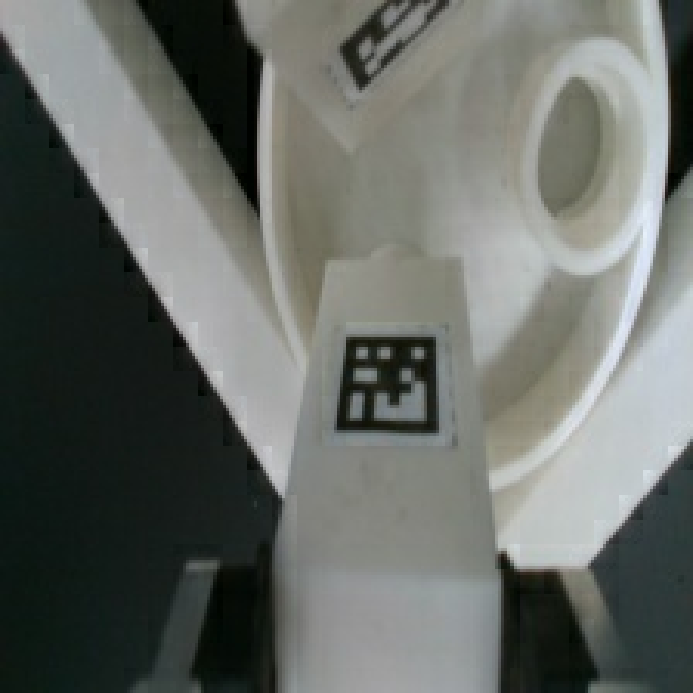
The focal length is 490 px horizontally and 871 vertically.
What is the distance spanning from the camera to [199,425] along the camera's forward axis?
0.17 metres

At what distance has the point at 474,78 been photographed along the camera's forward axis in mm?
138

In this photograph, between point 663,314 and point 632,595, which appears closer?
point 663,314

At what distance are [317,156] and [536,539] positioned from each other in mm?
88

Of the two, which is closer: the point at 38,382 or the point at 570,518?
the point at 570,518

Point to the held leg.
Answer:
(391, 434)

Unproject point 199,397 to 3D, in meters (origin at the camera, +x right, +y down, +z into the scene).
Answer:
(-0.054, 0.011, 0.174)

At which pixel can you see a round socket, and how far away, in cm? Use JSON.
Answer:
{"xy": [583, 150], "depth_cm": 13.9}

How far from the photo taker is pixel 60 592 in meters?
0.20

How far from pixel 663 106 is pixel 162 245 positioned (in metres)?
0.13

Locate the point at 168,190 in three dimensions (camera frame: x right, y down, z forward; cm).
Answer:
(-4.9, -2.3, 13.2)

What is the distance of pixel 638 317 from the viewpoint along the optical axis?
0.425 feet

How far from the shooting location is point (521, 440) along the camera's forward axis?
0.14 metres

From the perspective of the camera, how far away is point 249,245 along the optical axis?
14.2 cm

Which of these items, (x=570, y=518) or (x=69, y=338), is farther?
(x=69, y=338)

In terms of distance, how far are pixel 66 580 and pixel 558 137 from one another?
199mm

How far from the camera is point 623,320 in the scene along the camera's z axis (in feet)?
0.41

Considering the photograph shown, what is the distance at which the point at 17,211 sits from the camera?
16.9cm

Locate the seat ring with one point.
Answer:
(496, 218)

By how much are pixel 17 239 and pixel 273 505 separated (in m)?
0.10
